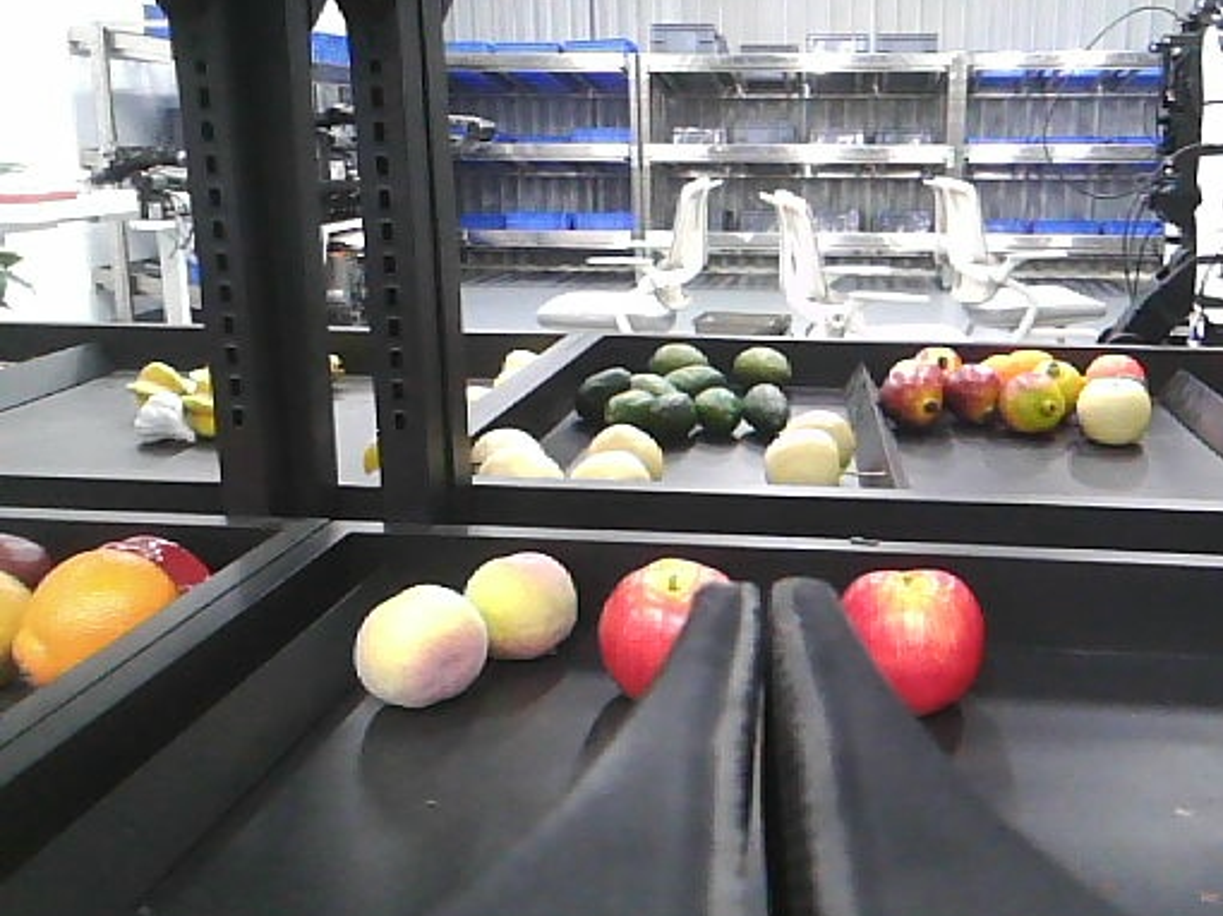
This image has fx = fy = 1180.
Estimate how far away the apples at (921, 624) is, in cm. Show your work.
Physical span ~ 8.7 cm
Edges: (890, 572), (962, 693)
Span in the image = sqrt((962 - 890)**2 + (693 - 572)**2) = 141 px
Distance from the camera = focal length * physical span / span in the image = 1180 * 8.7 / 141 = 72.8 cm
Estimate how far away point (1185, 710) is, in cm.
76.9
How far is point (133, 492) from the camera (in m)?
1.034
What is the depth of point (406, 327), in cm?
90.2
